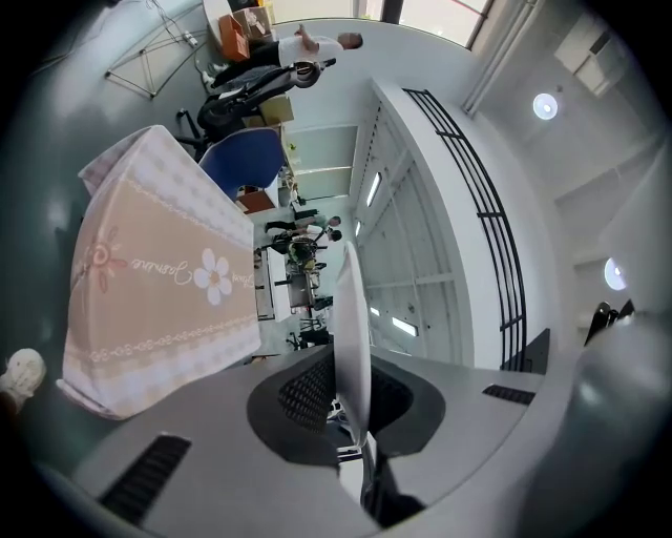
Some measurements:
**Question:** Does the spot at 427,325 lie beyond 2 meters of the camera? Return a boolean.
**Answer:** true

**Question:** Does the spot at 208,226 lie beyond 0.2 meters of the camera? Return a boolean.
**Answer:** true

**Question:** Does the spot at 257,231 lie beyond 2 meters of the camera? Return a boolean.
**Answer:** true

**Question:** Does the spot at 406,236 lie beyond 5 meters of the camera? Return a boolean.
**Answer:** false

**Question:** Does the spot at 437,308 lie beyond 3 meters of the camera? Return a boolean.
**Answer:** false

